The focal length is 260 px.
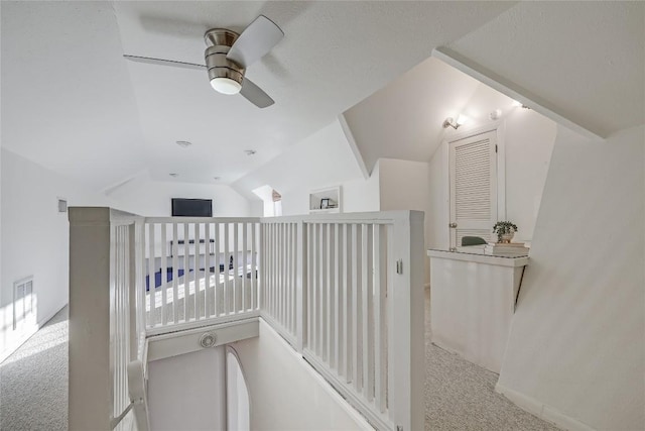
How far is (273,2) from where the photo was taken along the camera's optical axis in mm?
1497

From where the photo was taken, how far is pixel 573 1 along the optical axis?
1237mm

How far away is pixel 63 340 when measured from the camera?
253cm

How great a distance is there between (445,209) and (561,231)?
2303 millimetres

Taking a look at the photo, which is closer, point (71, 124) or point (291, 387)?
point (291, 387)

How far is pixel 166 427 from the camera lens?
2.96 m

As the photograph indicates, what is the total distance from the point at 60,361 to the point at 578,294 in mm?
3840

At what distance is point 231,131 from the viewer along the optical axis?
348 cm

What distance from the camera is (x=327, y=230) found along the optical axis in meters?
1.54

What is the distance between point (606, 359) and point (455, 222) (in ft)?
8.40

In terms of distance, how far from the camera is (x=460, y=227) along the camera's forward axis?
382 centimetres

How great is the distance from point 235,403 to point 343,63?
4.14 meters

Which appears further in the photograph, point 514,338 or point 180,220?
point 180,220

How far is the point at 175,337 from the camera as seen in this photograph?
2.24m

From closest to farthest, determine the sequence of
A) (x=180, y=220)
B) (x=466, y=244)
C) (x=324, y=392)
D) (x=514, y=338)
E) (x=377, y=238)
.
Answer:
(x=377, y=238)
(x=324, y=392)
(x=514, y=338)
(x=180, y=220)
(x=466, y=244)

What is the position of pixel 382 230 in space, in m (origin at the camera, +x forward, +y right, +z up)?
(1.14, 0.26, -0.07)

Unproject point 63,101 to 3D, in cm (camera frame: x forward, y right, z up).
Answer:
(208, -206, 91)

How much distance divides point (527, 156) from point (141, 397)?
406 centimetres

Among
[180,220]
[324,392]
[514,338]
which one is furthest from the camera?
[180,220]

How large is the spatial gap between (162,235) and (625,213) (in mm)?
3045

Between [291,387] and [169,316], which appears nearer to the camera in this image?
[291,387]

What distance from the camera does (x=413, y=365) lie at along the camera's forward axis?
1.00 meters

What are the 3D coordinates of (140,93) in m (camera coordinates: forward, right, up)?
(2.51, -1.75, 1.17)
